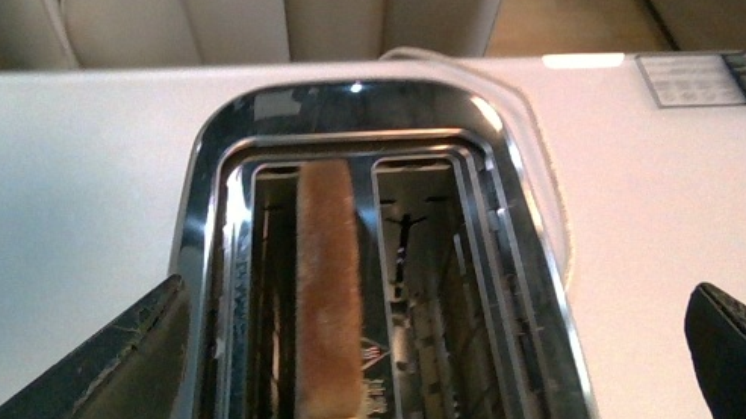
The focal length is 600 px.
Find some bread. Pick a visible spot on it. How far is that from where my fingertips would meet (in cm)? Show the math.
Where the fingertips would meet: at (434, 300), depth ~ 10.0 cm
Bread: at (329, 404), depth ~ 17.5 cm
Forward = object depth - fingertip depth = 17.5 - 10.0 = 7.5 cm
Right of the fingertips ~ -2.5 cm
Down from the fingertips ~ 4.7 cm
Straight-line distance = sqrt(forward**2 + right**2 + down**2) = sqrt(7.5**2 + (-2.5)**2 + 4.7**2) = 9.2 cm
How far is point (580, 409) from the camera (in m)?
0.206
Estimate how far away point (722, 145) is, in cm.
54.7
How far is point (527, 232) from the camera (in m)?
0.251
